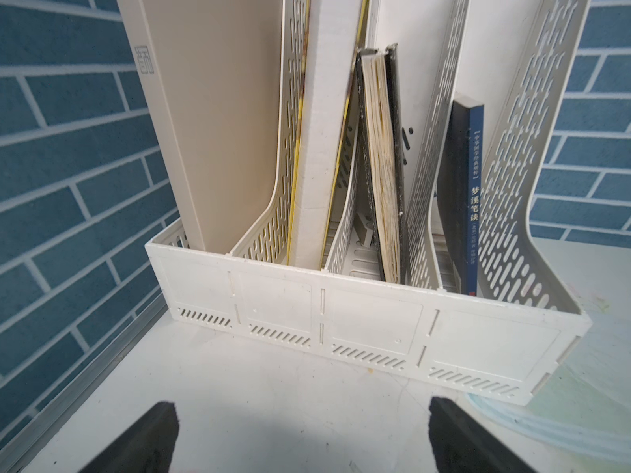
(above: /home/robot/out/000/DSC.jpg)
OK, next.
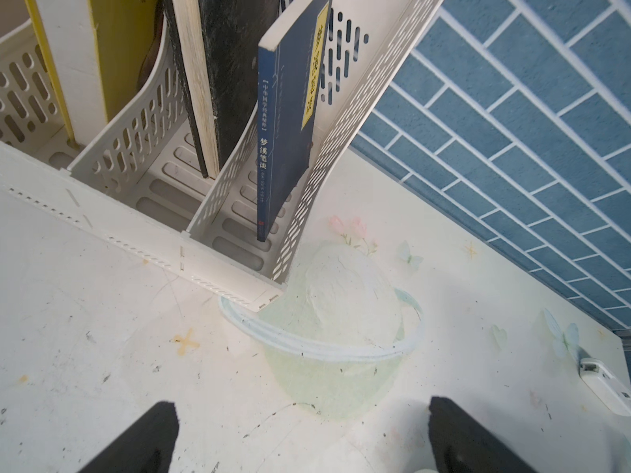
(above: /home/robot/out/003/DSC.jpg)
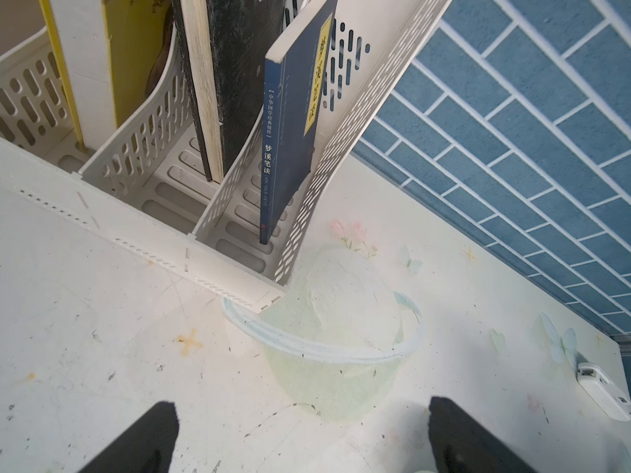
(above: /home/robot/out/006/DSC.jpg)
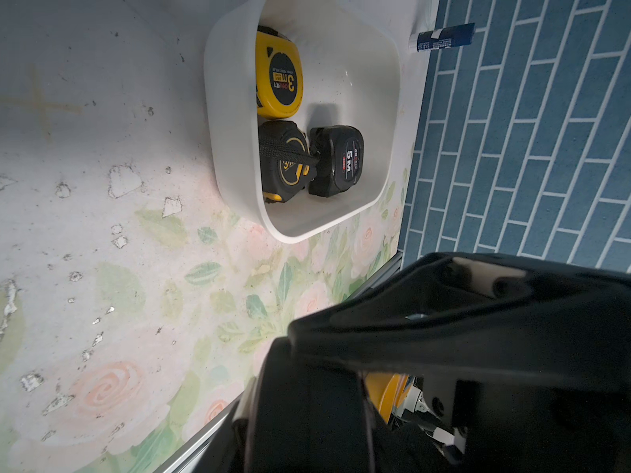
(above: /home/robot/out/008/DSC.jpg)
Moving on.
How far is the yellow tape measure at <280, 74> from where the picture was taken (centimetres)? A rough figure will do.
Maybe 22 cm.
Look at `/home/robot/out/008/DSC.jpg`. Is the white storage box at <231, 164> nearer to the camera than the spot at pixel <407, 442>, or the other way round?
The spot at pixel <407, 442> is the nearer one.
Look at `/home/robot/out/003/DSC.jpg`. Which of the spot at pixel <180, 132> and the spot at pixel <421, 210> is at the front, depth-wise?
It looks like the spot at pixel <180, 132> is nearer.
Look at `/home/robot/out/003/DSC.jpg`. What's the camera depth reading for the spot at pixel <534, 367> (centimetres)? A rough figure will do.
Somewhere near 45 cm.
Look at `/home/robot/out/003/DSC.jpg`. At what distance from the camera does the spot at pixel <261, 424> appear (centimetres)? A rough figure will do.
Maybe 24 cm.
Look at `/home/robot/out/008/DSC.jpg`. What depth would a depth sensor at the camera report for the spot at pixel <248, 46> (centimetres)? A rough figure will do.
That's 15 cm.
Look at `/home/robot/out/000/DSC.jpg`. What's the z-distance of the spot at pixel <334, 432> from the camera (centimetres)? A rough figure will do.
19 cm, roughly.
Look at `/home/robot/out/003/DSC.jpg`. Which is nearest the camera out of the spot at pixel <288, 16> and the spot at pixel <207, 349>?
The spot at pixel <288, 16> is closer.
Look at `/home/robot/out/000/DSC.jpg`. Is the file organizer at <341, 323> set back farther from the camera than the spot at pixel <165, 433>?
Yes
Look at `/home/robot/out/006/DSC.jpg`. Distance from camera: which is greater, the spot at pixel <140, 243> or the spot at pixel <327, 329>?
The farther one is the spot at pixel <327, 329>.
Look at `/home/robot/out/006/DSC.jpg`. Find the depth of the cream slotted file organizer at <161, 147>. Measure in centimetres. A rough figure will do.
It's roughly 27 cm from the lens.
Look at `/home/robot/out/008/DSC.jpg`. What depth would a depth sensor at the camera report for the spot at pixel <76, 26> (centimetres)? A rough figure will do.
Somewhere near 14 cm.
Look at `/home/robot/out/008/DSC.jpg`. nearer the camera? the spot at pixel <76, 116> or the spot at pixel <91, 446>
That would be the spot at pixel <76, 116>.
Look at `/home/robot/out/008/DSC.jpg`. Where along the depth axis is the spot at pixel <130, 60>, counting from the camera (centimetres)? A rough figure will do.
Looks like 16 cm.
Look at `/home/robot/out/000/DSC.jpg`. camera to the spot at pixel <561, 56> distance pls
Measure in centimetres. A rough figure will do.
About 24 cm.
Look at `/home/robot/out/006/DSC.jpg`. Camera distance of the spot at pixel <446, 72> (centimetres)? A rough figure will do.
About 35 cm.
